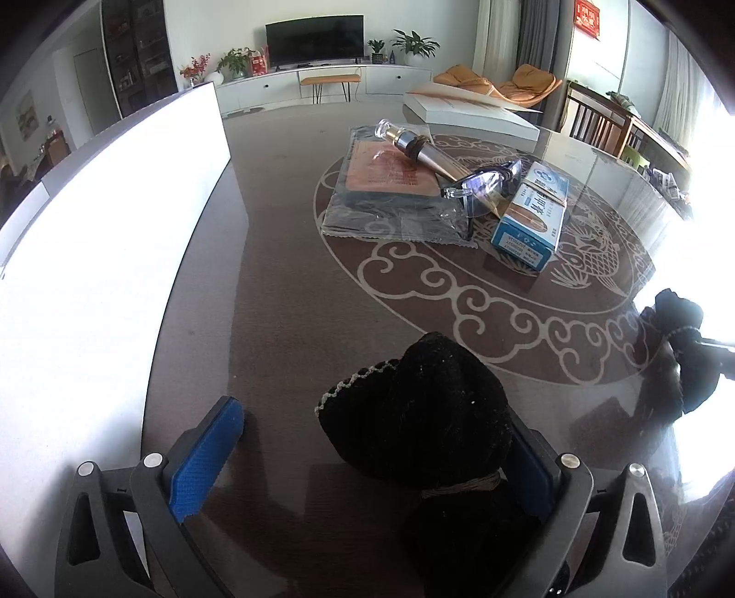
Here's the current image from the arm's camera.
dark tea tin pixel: not in frame
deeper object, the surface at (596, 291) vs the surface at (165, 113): the surface at (596, 291)
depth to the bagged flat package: 187 millimeters
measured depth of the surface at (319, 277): 157 millimeters
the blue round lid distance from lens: no blue round lid in view
